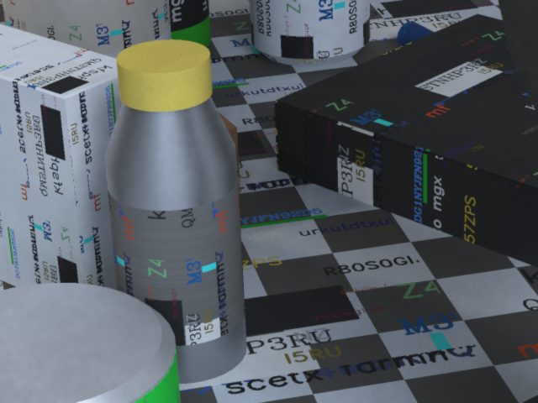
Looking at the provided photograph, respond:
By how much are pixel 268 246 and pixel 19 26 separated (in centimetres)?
17.3

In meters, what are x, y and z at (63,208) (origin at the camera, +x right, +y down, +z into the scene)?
(-0.073, 0.003, 0.565)

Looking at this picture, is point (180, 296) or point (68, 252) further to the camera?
point (68, 252)

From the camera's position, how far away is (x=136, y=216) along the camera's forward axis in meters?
0.515

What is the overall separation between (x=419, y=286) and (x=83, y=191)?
0.426 ft

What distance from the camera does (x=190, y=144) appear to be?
1.662 feet

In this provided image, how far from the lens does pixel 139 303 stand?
0.519 metres

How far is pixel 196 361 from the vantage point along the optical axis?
0.536m

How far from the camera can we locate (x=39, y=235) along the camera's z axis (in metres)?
0.581

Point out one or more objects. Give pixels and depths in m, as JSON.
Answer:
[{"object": "bottle", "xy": [177, 204], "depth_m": 0.510}]

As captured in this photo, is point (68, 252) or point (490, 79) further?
point (490, 79)

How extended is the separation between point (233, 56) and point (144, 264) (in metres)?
0.310

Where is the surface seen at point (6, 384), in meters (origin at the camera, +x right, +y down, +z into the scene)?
(-0.078, 0.055, 0.478)

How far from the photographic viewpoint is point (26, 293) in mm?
528

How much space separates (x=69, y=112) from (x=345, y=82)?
0.179 metres

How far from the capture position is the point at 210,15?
0.874 meters

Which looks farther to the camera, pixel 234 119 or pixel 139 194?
pixel 234 119

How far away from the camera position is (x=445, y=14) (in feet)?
2.821
